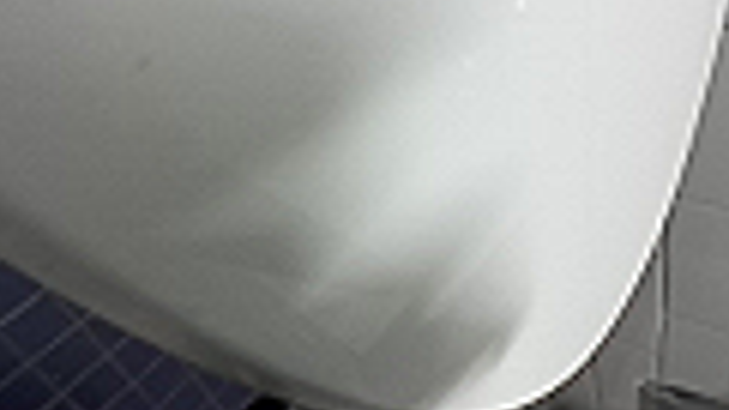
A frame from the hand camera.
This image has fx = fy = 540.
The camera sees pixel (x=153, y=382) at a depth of 63.7 centimeters.
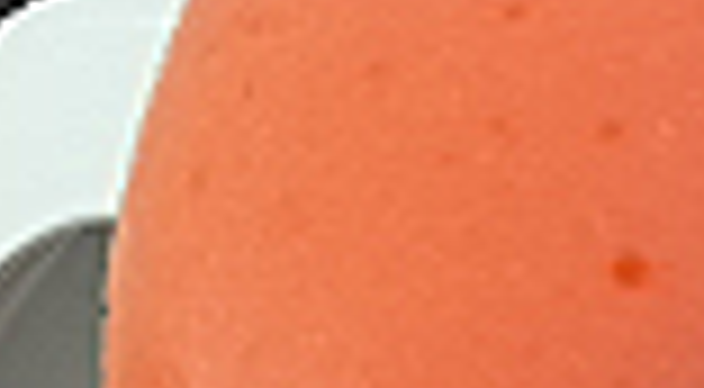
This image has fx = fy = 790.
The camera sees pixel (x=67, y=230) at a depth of 27.0 centimeters.
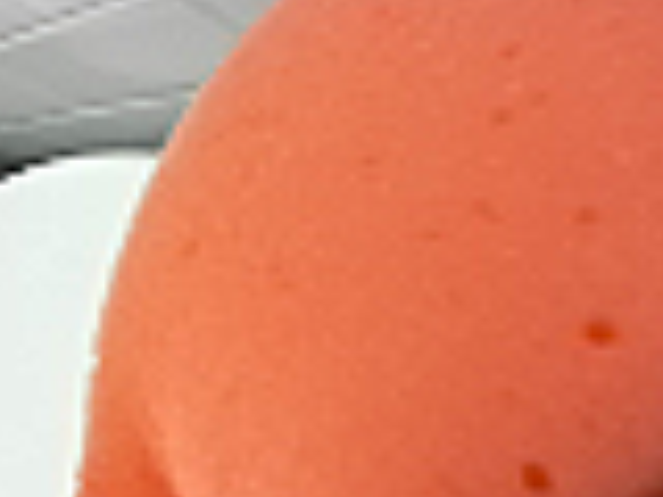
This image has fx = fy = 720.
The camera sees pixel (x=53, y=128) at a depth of 45.6 centimeters.
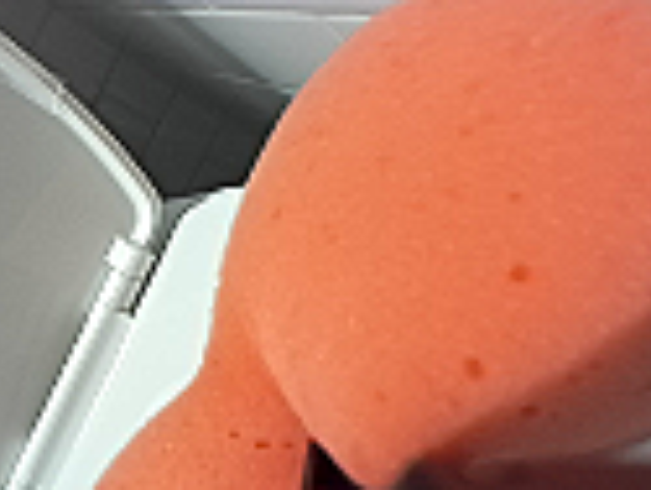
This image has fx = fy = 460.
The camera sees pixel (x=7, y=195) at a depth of 24.7 centimeters.
